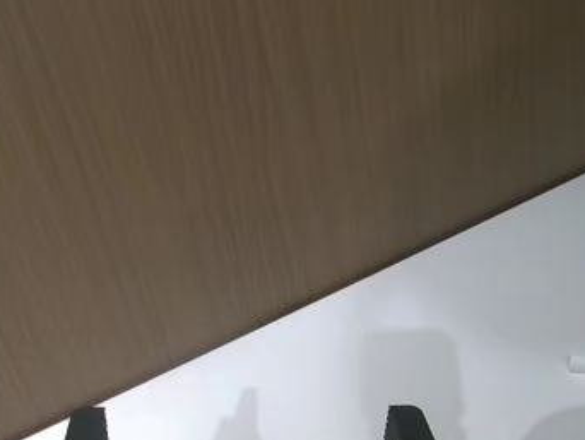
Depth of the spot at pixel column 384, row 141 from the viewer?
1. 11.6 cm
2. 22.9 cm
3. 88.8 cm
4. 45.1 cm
4
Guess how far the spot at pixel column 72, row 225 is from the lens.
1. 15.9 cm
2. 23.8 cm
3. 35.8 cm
3
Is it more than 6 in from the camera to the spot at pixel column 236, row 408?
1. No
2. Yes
2
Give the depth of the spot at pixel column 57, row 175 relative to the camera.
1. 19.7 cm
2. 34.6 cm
2
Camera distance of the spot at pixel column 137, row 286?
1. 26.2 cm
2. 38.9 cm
2
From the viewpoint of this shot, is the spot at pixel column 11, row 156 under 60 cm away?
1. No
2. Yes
2
